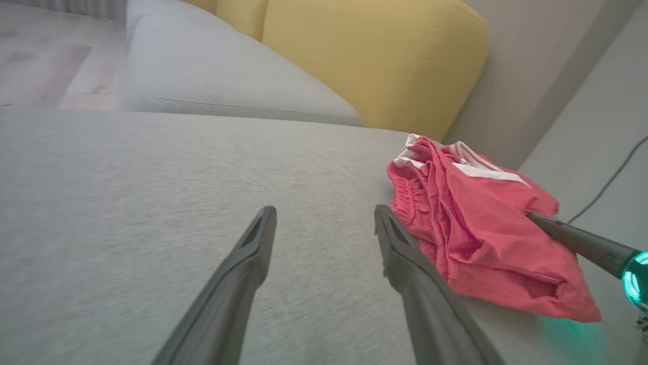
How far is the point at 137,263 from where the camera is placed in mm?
129

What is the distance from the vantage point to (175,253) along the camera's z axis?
14.0 cm

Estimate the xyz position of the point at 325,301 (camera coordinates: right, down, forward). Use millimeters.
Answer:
(1, 64, 147)

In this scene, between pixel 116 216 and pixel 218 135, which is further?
pixel 218 135

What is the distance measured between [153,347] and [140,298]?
0.081 ft

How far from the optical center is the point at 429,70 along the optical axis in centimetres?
64.1

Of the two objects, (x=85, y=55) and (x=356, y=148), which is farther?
(x=85, y=55)

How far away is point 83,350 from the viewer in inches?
3.73

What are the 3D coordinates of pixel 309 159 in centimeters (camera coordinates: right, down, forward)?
(-1.6, -3.8, 28.4)

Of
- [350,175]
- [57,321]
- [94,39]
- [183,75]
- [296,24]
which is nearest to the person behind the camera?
[57,321]

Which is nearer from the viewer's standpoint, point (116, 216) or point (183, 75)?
point (116, 216)

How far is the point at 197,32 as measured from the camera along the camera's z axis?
859 millimetres

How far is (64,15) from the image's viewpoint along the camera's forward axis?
2.028 metres

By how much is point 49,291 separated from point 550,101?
1.016 metres

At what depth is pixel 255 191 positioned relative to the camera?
0.674 ft

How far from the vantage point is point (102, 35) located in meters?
1.816

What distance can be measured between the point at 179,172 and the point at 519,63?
0.901 metres

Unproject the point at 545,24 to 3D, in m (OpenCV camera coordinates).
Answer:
(0.591, -0.451, 0.622)

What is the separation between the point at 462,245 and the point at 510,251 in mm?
30

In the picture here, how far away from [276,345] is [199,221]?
9.2 centimetres

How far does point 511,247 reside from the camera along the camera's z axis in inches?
6.58

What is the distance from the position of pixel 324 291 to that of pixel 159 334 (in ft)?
0.283

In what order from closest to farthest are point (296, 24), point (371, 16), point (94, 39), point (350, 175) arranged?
1. point (350, 175)
2. point (371, 16)
3. point (296, 24)
4. point (94, 39)
